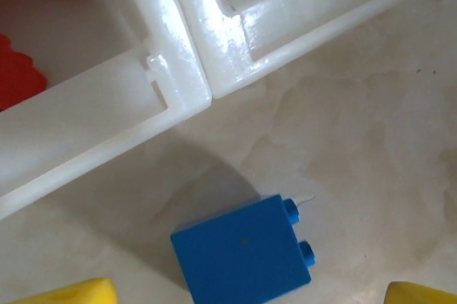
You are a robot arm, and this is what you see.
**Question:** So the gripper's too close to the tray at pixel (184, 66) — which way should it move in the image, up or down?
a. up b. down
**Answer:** b

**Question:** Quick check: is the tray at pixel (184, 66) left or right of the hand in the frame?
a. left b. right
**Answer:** a

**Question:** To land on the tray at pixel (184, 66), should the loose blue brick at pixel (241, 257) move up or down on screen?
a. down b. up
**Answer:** b

